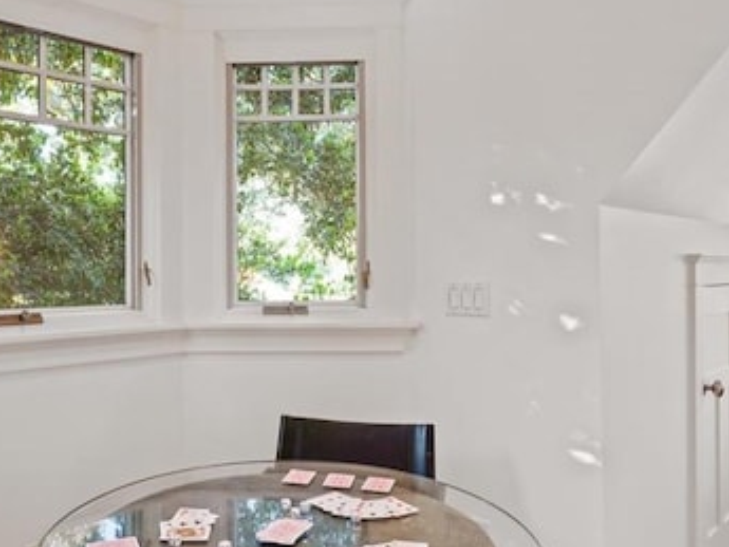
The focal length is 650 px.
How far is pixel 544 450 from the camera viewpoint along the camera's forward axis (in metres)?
2.21

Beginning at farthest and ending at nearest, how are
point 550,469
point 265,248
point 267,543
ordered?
point 265,248, point 550,469, point 267,543

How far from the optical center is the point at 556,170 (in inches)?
85.2

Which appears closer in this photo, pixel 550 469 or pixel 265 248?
pixel 550 469

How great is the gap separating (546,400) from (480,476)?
382mm

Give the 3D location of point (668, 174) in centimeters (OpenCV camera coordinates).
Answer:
(98, -33, 227)

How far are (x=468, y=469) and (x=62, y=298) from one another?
1565 mm

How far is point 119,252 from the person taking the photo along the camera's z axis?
2.39 metres

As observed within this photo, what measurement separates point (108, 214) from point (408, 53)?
1.29m

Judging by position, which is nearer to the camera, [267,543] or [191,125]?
[267,543]

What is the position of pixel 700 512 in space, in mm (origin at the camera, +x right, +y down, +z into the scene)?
(1292, 930, 2747)

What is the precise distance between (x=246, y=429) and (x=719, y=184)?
2.05 metres

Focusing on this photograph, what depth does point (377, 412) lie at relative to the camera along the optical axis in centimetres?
254

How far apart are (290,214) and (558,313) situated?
107cm

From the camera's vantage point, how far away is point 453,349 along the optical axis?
243 cm

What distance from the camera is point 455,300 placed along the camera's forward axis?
2412mm

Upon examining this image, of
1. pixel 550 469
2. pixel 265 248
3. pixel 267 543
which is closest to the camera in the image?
pixel 267 543

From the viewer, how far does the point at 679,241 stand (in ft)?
8.59

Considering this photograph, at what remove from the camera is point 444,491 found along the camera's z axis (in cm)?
172

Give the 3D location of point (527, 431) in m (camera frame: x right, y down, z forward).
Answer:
(0.52, 0.52, 2.25)

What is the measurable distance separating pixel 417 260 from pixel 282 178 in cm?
63

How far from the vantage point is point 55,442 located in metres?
2.10

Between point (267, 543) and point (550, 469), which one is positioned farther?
point (550, 469)
